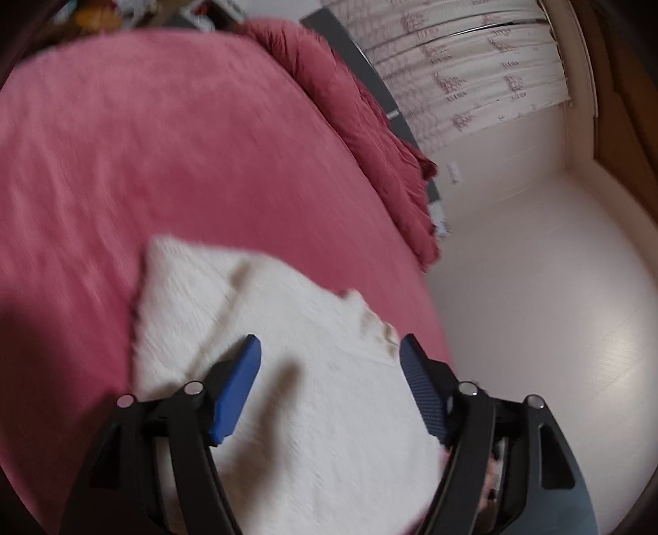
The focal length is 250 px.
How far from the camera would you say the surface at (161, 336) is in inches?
3.1 inches
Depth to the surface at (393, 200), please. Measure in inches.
43.7 inches
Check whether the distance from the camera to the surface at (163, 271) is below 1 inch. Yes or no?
no
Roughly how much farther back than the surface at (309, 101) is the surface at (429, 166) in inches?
34.6 inches
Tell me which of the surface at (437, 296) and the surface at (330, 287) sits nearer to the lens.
the surface at (330, 287)
